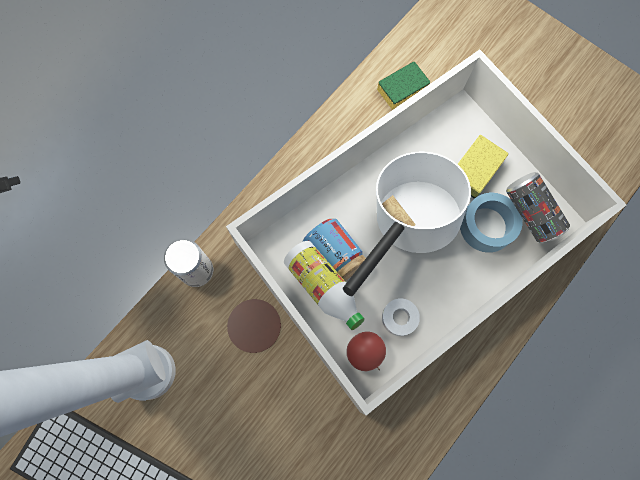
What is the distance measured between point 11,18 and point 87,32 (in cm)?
29.3

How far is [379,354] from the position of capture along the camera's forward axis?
954 mm

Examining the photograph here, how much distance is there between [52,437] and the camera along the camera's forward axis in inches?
37.83

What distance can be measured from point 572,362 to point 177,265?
133.4cm

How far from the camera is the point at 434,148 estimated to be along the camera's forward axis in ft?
3.703

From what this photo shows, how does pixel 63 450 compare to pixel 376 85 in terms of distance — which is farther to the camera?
pixel 376 85

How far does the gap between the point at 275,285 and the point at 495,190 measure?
19.76 inches

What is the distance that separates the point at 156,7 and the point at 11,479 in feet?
5.505

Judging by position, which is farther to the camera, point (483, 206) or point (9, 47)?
point (9, 47)

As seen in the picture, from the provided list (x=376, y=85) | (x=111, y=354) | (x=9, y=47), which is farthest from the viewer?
(x=9, y=47)

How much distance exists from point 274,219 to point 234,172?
838 millimetres

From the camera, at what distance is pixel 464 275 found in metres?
1.059

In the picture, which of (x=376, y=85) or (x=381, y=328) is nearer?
(x=381, y=328)

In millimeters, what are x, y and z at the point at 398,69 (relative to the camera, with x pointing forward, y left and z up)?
(1180, -171, 372)

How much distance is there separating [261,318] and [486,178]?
1.706ft

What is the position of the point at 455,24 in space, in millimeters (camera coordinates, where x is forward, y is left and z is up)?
(1211, -303, 482)

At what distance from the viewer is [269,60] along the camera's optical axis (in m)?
1.971

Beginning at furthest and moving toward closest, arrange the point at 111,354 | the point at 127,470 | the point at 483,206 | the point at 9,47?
the point at 9,47 → the point at 483,206 → the point at 111,354 → the point at 127,470

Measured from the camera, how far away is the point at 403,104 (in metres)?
1.025

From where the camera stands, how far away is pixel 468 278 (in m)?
1.058

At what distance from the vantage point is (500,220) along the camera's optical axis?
1089 mm

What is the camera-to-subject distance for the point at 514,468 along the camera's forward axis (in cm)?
161.8

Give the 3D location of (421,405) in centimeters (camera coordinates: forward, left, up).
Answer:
(99.8, -18.7, -30.5)
